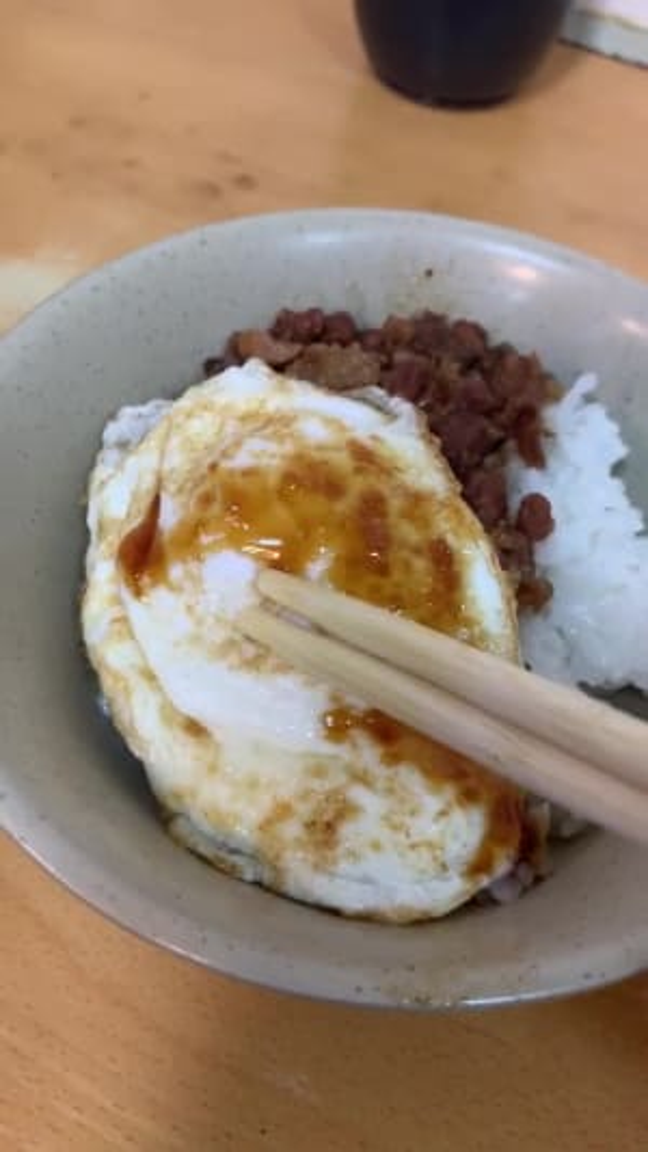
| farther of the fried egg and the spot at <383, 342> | the spot at <383, 342> |
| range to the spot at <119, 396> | 32.4 cm |
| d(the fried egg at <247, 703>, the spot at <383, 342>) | 9.1 cm |
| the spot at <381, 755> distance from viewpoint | 27.1 cm |
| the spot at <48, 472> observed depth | 30.7 cm |
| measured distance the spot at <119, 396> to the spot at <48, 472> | 2.5 cm |
